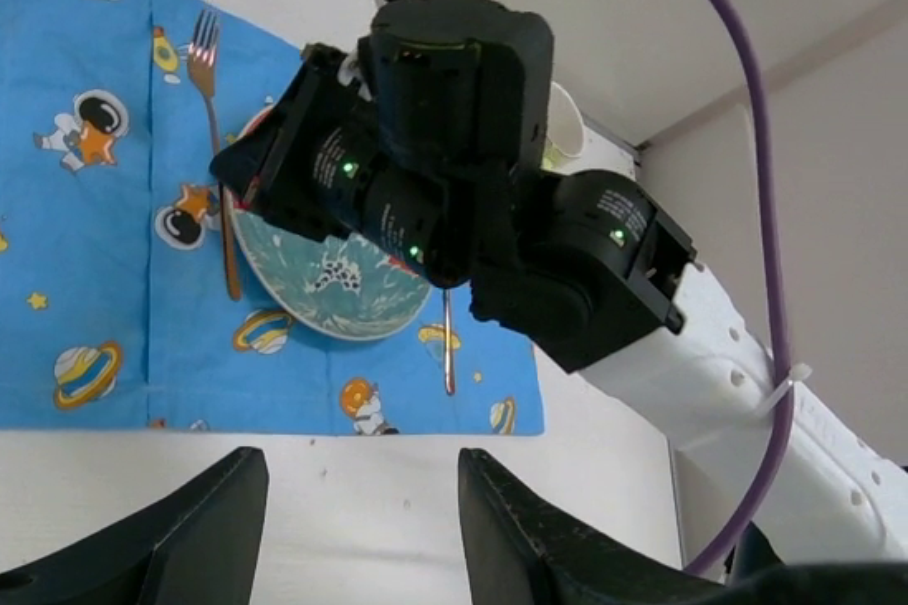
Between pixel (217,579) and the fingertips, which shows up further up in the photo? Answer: the fingertips
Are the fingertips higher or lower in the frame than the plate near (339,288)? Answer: lower
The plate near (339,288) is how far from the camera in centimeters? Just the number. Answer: 55.8
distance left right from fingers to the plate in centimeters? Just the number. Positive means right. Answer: -3.0
